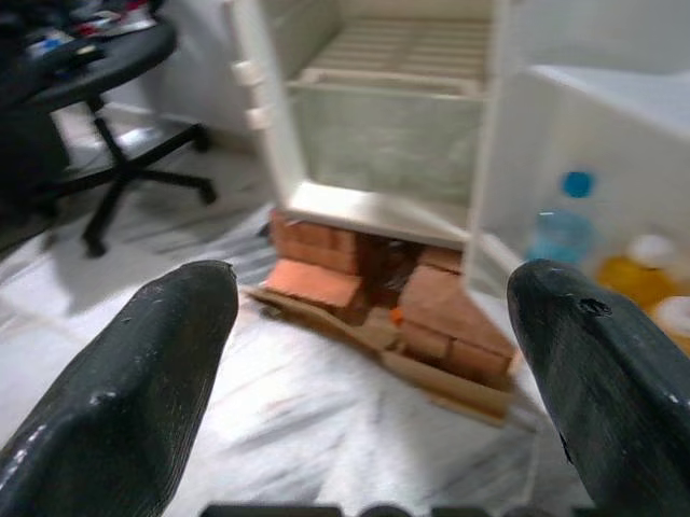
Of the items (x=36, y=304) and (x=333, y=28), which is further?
(x=36, y=304)

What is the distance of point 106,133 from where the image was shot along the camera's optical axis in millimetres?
1216

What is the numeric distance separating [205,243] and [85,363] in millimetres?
1180

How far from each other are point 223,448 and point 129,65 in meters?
0.843

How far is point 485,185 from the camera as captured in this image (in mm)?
502

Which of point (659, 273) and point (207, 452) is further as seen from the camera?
point (207, 452)

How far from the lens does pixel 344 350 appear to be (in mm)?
927

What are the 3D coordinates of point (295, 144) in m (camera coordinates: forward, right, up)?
(0.870, -0.113, 0.220)

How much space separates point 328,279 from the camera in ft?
3.178

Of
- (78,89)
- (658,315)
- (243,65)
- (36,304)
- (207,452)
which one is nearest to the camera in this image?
(658,315)

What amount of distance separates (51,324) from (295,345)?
59.6 centimetres

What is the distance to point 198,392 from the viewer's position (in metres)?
0.079

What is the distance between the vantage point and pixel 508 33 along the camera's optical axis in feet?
1.265

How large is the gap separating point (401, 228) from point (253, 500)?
0.545 meters

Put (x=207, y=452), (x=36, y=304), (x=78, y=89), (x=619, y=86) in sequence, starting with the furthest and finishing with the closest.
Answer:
(x=36, y=304), (x=78, y=89), (x=207, y=452), (x=619, y=86)

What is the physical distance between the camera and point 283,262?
1021 mm

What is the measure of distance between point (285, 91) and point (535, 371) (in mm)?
787

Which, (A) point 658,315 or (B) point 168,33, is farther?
(B) point 168,33

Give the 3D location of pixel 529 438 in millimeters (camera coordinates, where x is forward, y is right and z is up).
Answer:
(781, 317, -331)

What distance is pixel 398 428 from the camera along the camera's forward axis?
812mm

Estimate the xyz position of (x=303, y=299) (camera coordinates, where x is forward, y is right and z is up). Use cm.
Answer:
(95.2, -10.7, -9.8)

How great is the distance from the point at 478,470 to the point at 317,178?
0.630 m

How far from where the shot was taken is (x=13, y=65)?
856 mm
